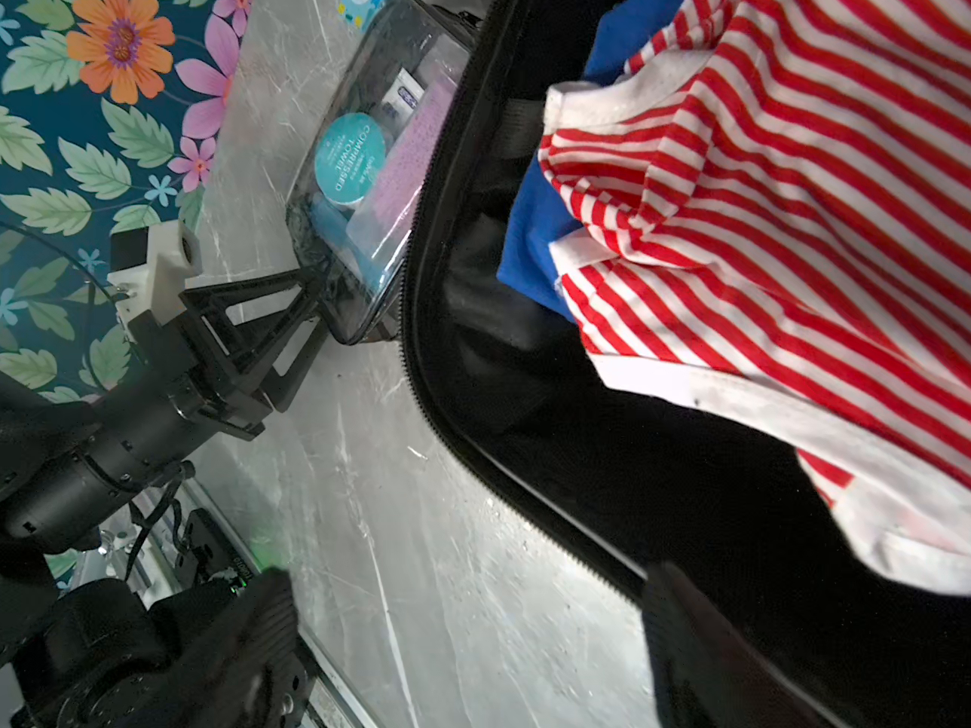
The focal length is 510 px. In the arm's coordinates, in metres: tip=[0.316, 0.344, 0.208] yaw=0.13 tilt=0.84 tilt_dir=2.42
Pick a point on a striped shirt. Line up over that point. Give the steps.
Striped shirt: pixel (882, 218)
Spot straight below the gripper: (634, 486)
Gap right in the image ≈ 0.075 m
Gap up in the image ≈ 0.082 m
Image right, in the arm's axes = (cos(yaw), sin(yaw)) = (cos(0.13), sin(0.13)) = (0.992, 0.130)
Image up, in the arm's axes = (-sin(yaw), cos(yaw)) = (-0.130, 0.992)
Move = gap right × image right + gap up × image up = 0.075 × (0.992, 0.130) + 0.082 × (-0.130, 0.992) = (0.064, 0.091) m
Target = tip + move = (0.316, 0.344) + (0.064, 0.091) = (0.380, 0.435) m
Length of the move = √(0.064² + 0.091²) = 0.111 m
Lined up already (within 0.02 m)? 0.111 ≥ 0.02, so no
